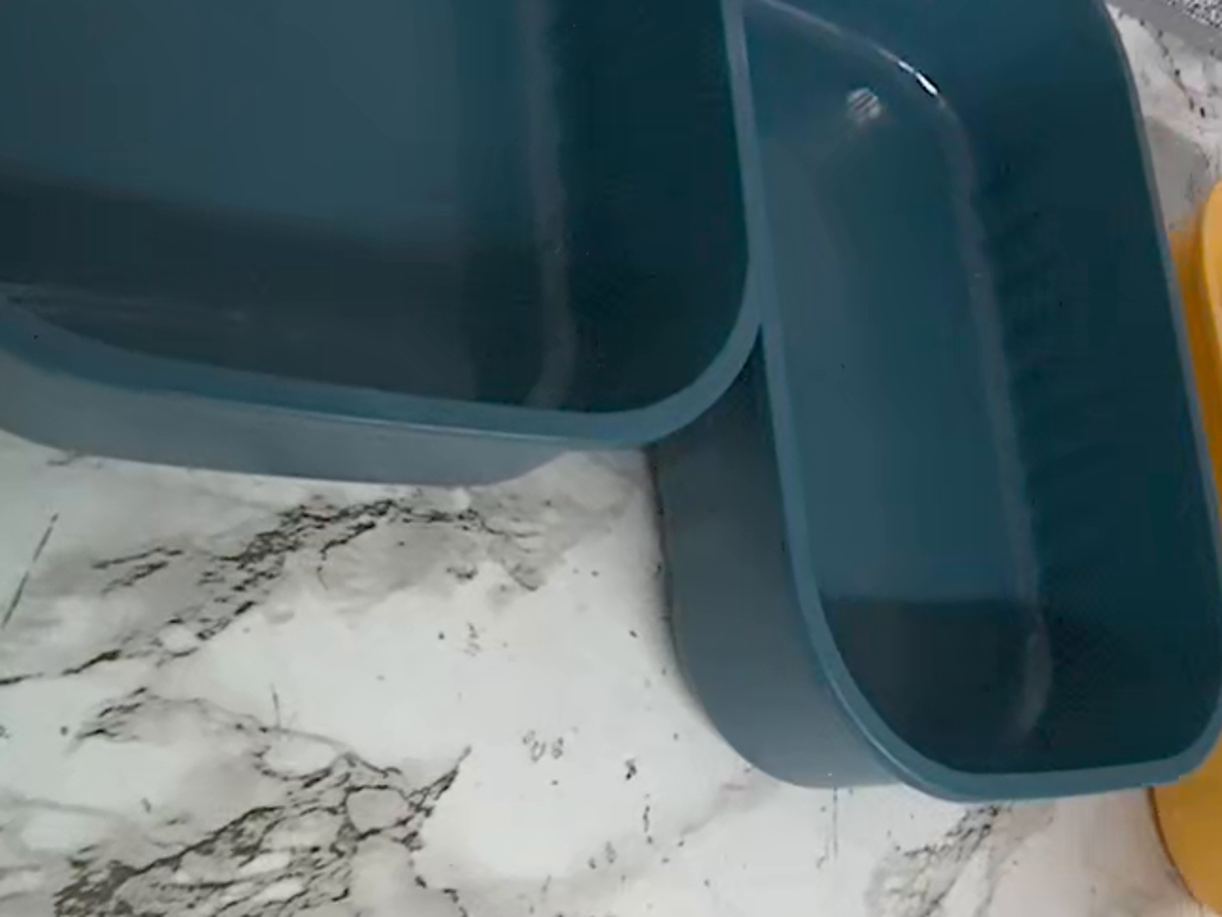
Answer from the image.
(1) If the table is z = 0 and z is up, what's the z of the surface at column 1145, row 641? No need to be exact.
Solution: Its height is 0.04 m.
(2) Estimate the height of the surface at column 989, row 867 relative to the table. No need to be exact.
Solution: It's 0.00 m up.
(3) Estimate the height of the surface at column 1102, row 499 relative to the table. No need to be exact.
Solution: It's 0.03 m up.
